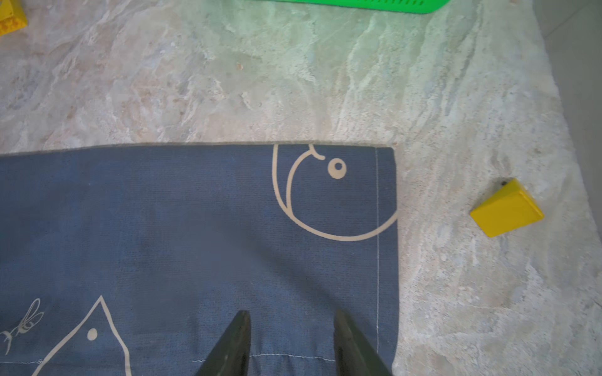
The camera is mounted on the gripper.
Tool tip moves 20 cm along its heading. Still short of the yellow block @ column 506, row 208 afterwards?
No.
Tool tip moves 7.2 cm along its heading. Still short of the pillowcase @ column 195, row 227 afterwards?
Yes.
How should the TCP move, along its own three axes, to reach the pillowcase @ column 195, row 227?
Left 11.0 cm; down 4.7 cm; forward 13.0 cm.
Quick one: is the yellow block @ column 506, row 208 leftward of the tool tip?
No.
